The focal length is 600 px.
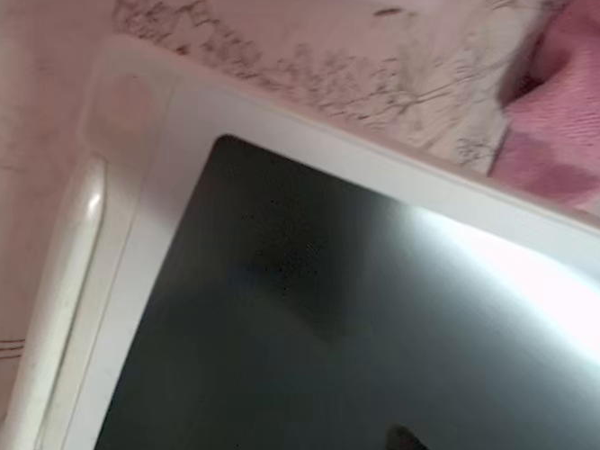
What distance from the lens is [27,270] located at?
0.155 m

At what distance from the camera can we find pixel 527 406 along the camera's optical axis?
13.7 centimetres

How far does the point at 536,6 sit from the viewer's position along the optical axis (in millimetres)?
311

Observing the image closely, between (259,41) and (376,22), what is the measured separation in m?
0.059

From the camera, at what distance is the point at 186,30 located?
0.156 m

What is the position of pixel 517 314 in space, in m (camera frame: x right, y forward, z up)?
(0.038, 0.125, -0.014)

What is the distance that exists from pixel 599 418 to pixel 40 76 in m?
0.134

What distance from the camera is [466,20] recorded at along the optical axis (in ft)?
0.876

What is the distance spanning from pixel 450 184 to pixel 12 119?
0.095 meters

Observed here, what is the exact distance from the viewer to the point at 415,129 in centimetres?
27.9

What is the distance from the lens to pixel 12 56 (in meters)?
0.122

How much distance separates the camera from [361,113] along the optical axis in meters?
0.241

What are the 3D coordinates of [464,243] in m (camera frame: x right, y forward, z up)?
(0.027, 0.115, -0.002)

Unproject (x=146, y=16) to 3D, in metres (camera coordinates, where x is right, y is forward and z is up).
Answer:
(-0.039, 0.144, 0.049)

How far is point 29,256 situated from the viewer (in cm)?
15.3
